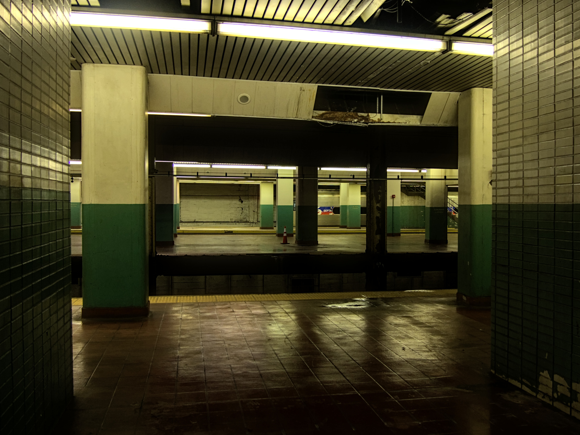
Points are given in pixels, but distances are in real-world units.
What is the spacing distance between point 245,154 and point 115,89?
360 inches

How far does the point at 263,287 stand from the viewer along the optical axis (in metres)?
14.5

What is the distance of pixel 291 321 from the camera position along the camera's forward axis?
621 centimetres

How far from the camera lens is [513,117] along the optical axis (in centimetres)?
389

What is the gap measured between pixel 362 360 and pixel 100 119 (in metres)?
4.57

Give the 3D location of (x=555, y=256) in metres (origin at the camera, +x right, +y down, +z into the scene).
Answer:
(1.97, 0.29, 3.38)

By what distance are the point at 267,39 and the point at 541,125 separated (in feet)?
11.3

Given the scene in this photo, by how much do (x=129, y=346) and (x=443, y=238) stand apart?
17645 mm

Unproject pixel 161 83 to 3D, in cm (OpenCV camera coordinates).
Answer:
(-186, -195, 704)

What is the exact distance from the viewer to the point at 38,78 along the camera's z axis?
2.96 metres

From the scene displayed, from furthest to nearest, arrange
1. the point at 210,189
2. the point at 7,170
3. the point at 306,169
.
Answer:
the point at 210,189, the point at 306,169, the point at 7,170

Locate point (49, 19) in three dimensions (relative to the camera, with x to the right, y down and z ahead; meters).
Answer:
(-1.55, -1.28, 3.18)

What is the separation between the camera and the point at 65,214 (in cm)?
360

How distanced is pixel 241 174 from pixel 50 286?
21.1 m

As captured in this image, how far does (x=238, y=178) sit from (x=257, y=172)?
1188cm

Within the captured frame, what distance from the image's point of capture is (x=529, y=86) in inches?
145

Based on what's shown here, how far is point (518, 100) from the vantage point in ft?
12.5

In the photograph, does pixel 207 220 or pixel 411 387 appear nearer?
pixel 411 387

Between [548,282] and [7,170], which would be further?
[548,282]

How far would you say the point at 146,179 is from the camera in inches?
270

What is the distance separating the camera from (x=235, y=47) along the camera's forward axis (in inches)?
246

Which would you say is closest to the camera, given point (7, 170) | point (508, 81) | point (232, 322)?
point (7, 170)

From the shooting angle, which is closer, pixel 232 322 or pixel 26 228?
pixel 26 228
